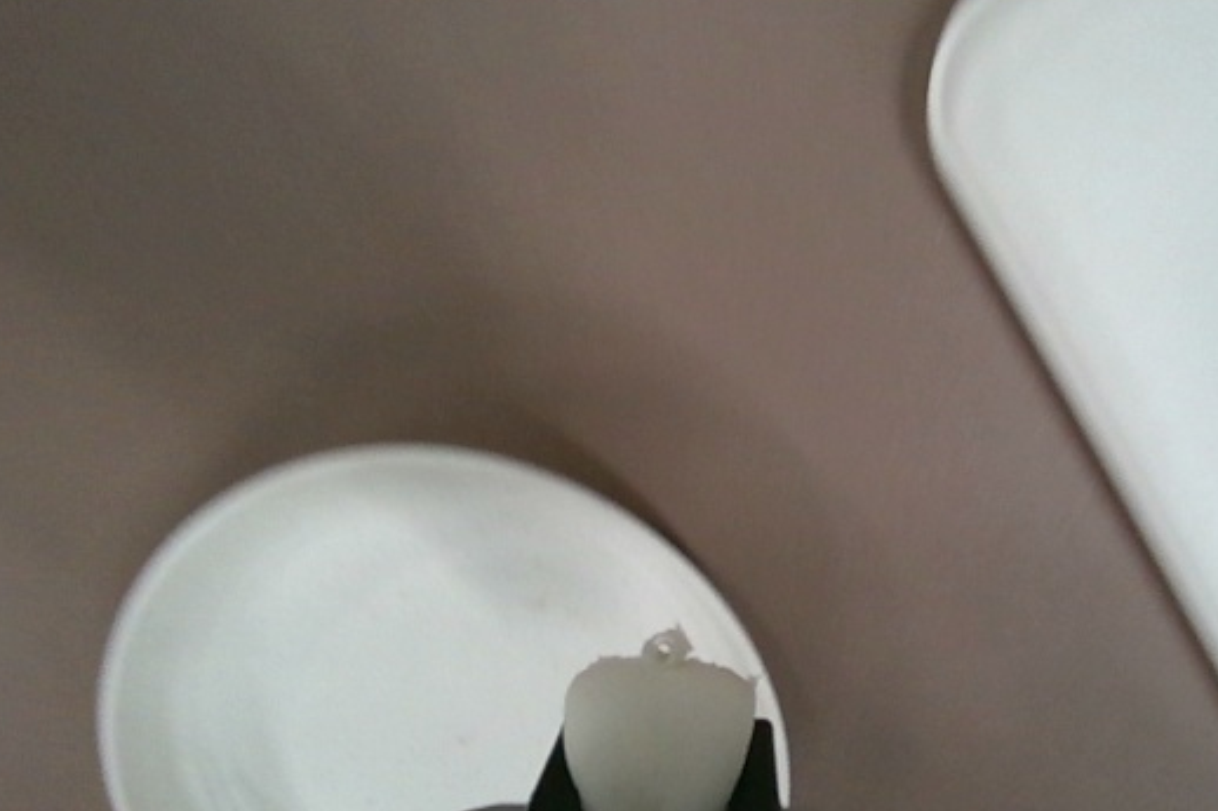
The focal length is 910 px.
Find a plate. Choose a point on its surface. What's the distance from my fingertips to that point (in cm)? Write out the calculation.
Where the fingertips would meet: pixel (665, 808), depth ≈ 16.4 cm
Plate: pixel (346, 654), depth ≈ 26.8 cm
Ahead = object depth − fingertip depth = 26.8 − 16.4 = 10.4 cm
Right of the fingertips ≈ -10.0 cm
Down from the fingertips ≈ -0.6 cm
Distance = √(ahead² + right² + down²) = √(10.4² + (-10.0)² + (-0.6)²) = 14.4 cm
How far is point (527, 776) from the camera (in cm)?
27.7
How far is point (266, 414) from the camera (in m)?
0.252
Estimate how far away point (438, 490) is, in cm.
24.6
